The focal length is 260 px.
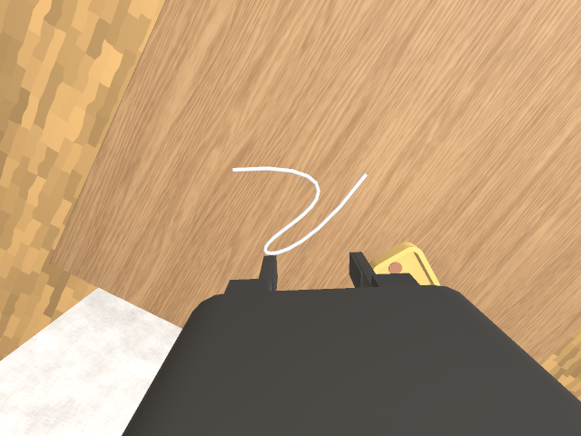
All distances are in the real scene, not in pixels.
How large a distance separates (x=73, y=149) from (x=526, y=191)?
1381 millimetres

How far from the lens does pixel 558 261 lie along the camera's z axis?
0.43 meters

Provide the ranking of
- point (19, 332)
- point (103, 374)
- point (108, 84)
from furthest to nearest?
point (19, 332) > point (108, 84) > point (103, 374)

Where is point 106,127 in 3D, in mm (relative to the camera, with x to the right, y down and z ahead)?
(-708, -348, 1002)

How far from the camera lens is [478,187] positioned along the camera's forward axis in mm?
391

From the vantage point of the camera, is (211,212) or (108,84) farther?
(108,84)

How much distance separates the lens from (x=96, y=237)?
1.300 ft

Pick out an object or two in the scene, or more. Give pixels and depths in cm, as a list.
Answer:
- coin (395, 268): 41.6 cm

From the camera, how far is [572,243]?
419mm

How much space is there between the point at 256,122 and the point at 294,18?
134 millimetres

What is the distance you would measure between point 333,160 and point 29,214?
134.9cm

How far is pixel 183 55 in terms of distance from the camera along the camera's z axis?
0.34 meters

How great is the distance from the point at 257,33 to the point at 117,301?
717mm

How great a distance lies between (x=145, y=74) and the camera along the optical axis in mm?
341

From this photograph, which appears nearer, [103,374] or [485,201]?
[485,201]

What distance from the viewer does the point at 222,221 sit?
1.294ft

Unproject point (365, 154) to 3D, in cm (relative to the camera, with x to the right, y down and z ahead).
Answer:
(10.8, -9.1, 37.4)

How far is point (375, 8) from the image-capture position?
0.33 m
